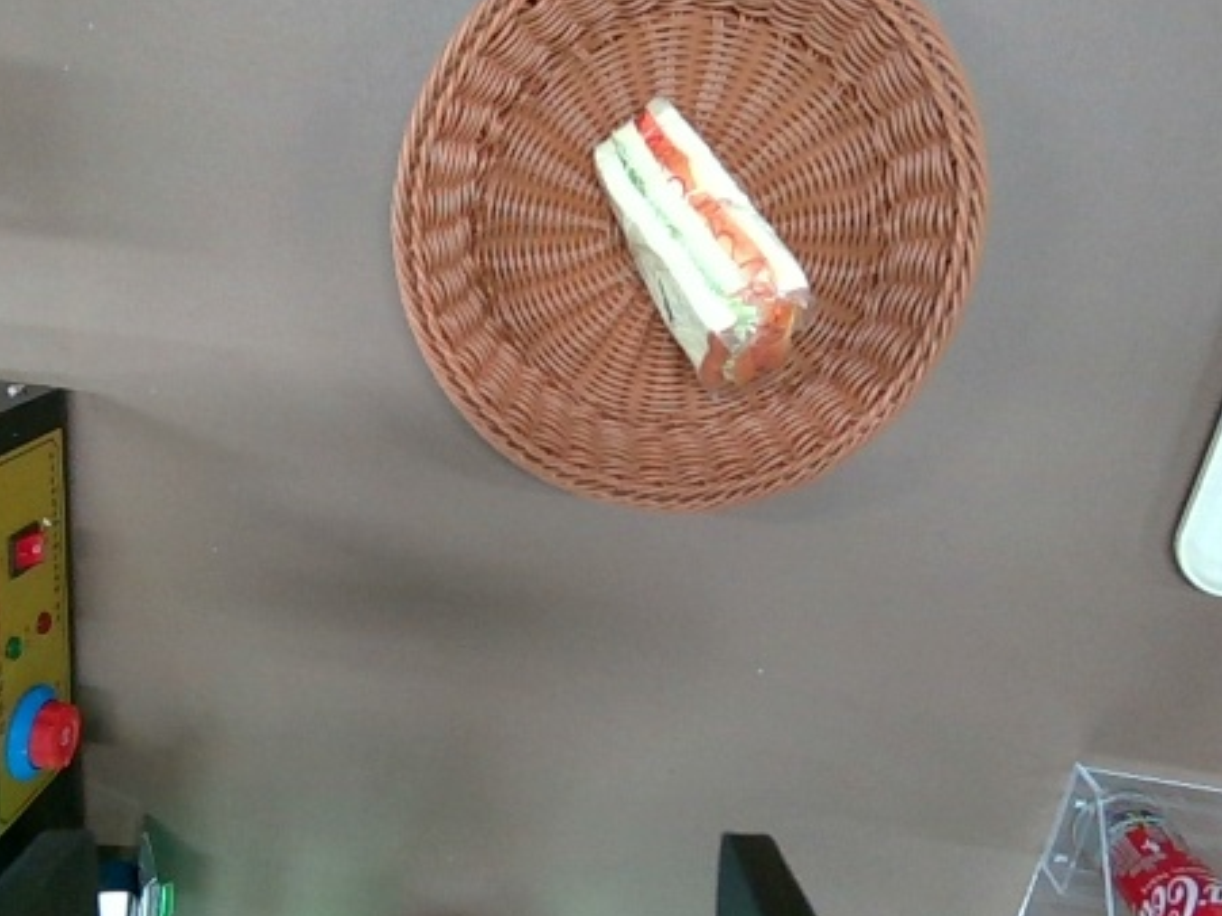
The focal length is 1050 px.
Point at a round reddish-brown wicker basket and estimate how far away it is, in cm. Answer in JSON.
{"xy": [516, 367], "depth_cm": 58.8}
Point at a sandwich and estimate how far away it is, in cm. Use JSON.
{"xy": [703, 242], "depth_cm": 47.8}
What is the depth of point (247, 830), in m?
0.73
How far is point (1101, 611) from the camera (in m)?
0.62
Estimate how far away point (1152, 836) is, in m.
0.61
